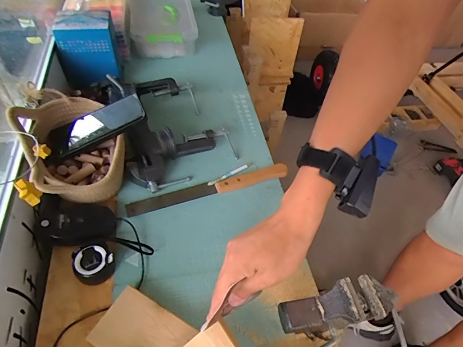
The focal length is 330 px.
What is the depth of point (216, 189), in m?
0.59
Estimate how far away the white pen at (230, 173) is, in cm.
62.7
